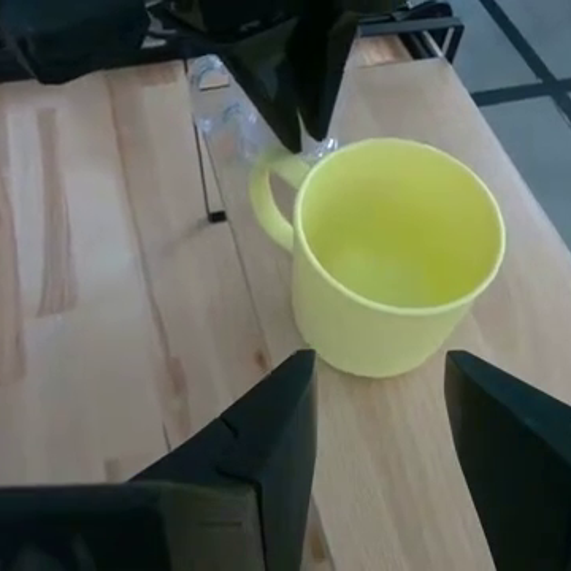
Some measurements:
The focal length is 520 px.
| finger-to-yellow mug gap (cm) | 16.4 |
